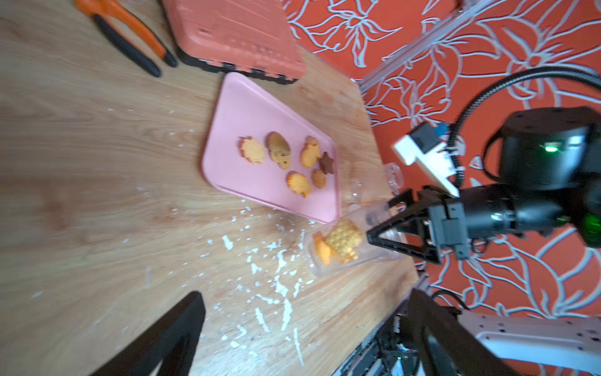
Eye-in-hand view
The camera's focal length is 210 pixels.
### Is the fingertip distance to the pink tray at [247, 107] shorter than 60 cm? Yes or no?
Yes.

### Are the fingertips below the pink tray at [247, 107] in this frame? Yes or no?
Yes.

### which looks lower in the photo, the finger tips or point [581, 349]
Point [581, 349].

